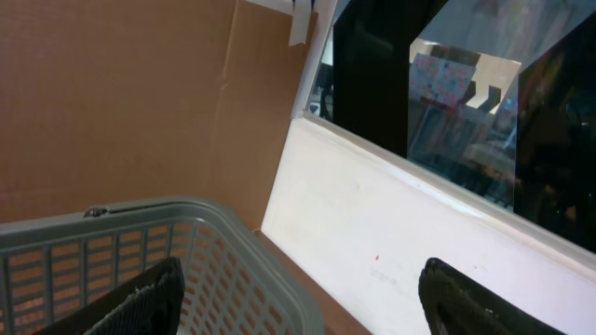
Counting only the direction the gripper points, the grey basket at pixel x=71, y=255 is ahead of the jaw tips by 20.9 centimetres.
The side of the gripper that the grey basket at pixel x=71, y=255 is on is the left.
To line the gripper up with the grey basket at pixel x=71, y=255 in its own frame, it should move 27.9 centimetres left and 18.4 centimetres down.
